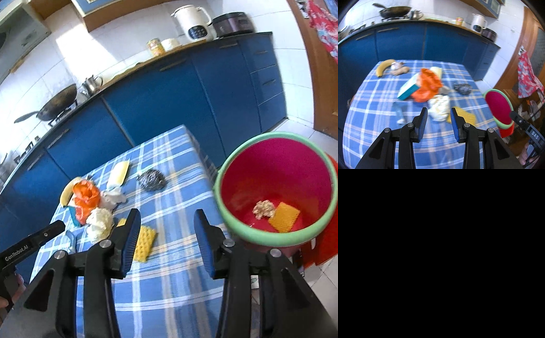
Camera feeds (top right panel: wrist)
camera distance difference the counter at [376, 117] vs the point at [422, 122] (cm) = 7.8
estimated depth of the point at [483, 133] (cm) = 6.5
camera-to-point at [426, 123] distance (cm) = 19.4
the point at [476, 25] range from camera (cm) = 74.3
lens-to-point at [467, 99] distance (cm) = 29.1
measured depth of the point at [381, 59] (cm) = 46.8
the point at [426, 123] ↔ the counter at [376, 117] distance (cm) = 15.2
